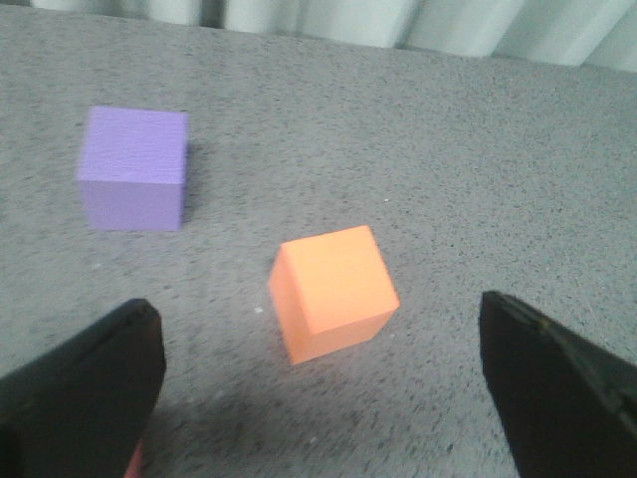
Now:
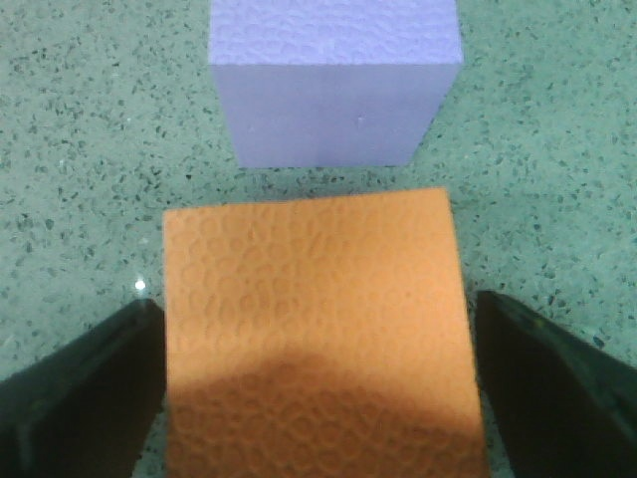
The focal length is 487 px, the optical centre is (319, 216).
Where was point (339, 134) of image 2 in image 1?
[139, 212]
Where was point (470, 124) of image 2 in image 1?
[214, 213]
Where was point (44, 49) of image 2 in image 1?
out of view
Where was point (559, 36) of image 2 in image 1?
[263, 174]
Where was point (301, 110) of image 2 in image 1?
[118, 199]
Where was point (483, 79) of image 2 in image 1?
[223, 192]
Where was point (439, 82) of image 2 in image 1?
[176, 190]
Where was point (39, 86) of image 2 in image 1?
out of view
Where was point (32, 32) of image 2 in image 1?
out of view
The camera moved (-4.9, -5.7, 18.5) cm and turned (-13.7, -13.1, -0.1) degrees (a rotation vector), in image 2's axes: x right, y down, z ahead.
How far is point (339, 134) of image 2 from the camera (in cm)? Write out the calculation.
Match in image 1: (139, 212)
Lens distortion: small
With the camera's turn undone = (139, 212) rotated by (13.7, 13.1, 0.1) degrees = (255, 96)
Disparity in x = 255 − 339 = -84 px
Pixels from centre = 255 − 319 = -64 px
Depth = (focal length × move right − pixels from centre × move ahead) / disparity = (487 × (-4.9) − (-64) × 18.5) / (-84) = (-2386.3 − (-1184)) / (-84) = -1202.3 / (-84) = 14.3 cm
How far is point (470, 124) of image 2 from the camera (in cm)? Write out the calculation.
Match in image 1: (214, 213)
Lens distortion: small
With the camera's turn undone = (214, 213) rotated by (13.7, 13.1, 0.1) degrees = (326, 95)
Disparity in x = 326 − 470 = -144 px
Pixels from centre = 326 − 319 = 7 px
Depth = (focal length × move right − pixels from centre × move ahead) / disparity = (487 × (-4.9) − 7 × 18.5) / (-144) = (-2386.3 − 129.5) / (-144) = -2515.8 / (-144) = 17.5 cm
